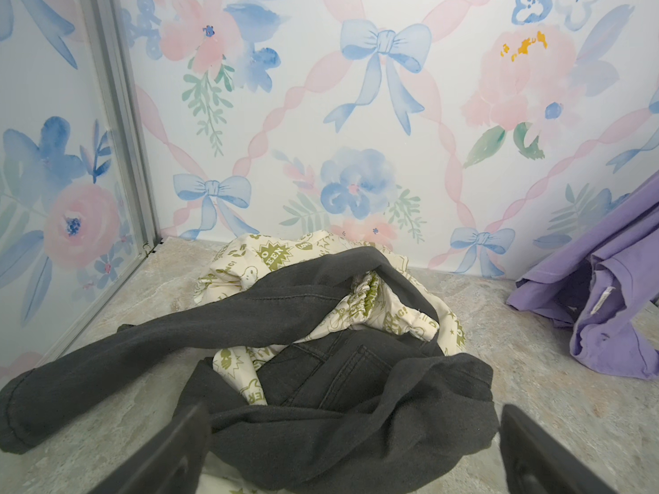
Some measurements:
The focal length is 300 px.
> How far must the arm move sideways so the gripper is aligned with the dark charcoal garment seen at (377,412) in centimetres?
Right 2.1 cm.
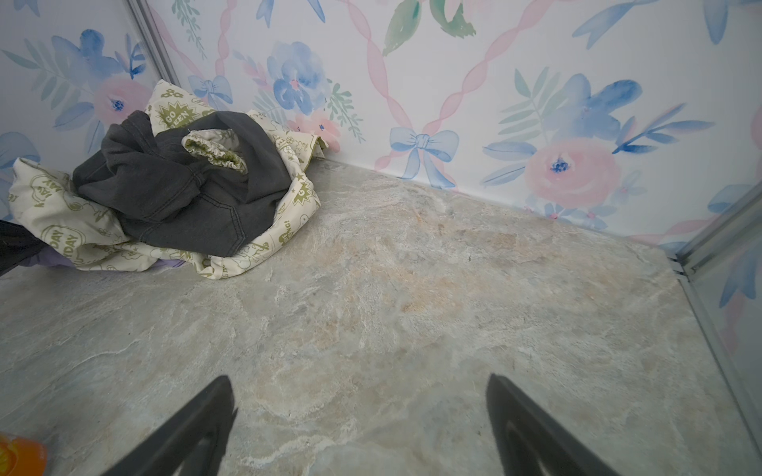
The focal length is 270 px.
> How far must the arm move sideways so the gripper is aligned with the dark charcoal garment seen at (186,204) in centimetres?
Left 23.4 cm.
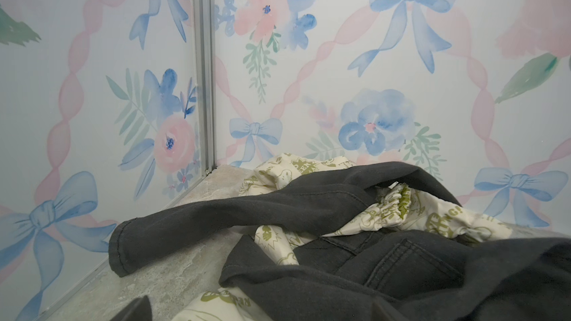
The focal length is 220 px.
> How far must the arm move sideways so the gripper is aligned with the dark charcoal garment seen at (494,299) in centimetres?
Right 15.2 cm.
